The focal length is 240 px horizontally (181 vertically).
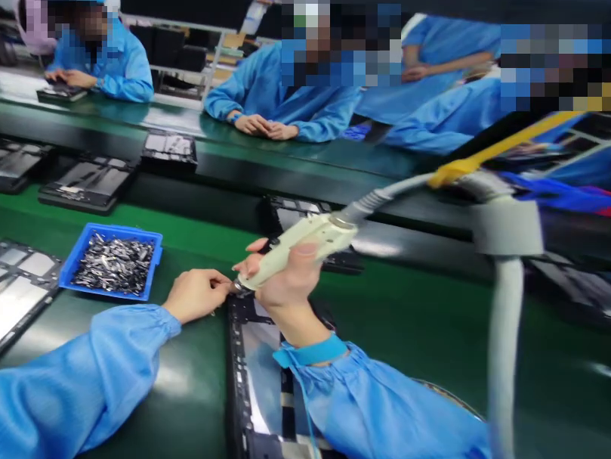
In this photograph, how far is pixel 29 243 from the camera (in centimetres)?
22.8

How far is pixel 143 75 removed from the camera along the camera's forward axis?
2.836 feet

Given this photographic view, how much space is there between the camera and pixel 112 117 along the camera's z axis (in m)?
0.88

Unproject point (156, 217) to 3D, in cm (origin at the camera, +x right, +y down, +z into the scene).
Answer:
(-27.0, -3.8, 45.2)

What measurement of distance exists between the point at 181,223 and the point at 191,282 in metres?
0.24

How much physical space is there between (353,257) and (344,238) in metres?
0.36

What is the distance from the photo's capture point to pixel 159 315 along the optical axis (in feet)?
0.75

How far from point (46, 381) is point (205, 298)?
199mm

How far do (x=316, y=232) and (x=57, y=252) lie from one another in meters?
0.35

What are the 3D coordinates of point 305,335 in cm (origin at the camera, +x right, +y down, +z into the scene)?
(0.3, 13.8, 27.8)

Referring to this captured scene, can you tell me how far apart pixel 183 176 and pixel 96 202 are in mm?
290

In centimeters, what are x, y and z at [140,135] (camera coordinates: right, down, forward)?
(-44.6, -41.2, 64.8)

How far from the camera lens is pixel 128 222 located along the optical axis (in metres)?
0.41

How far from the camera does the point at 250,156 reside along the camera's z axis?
3.524 feet

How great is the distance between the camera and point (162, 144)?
2.121 feet

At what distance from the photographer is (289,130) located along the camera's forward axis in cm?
105.9

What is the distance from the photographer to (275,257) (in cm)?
28.1
